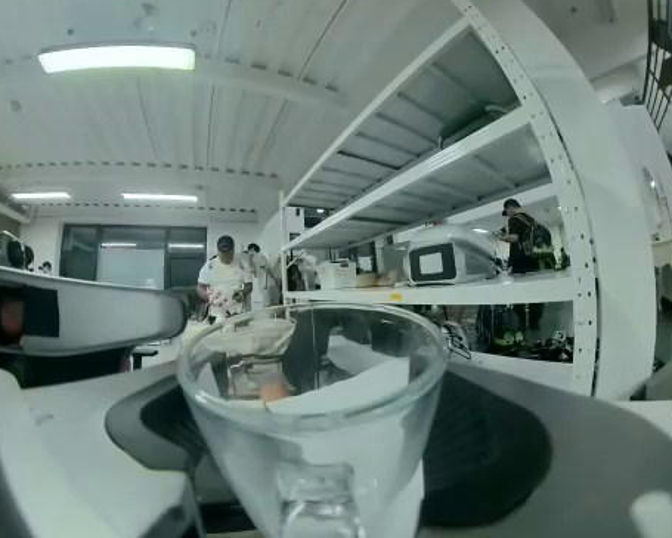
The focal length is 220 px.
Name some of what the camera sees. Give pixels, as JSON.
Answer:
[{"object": "cup", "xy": [310, 423]}]

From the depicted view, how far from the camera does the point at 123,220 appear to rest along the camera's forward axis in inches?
137.51

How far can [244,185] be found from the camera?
309.5cm

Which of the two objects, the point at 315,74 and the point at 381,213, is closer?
the point at 381,213

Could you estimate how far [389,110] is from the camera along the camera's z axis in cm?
87.4

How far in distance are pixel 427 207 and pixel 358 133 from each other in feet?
1.753

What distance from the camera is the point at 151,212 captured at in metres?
3.781

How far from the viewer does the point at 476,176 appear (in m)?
0.756

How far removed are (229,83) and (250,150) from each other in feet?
4.147

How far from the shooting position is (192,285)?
4.290 metres

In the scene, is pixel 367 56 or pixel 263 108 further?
pixel 263 108

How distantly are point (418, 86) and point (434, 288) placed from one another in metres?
0.817

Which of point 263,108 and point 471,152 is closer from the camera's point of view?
point 471,152

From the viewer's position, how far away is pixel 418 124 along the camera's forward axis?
987 millimetres

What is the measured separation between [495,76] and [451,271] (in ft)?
2.779

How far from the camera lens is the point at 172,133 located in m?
1.877

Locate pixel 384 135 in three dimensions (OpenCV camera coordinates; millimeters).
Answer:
(271, -717, 1072)

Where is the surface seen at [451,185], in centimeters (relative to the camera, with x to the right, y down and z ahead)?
(48.6, -34.1, 84.2)
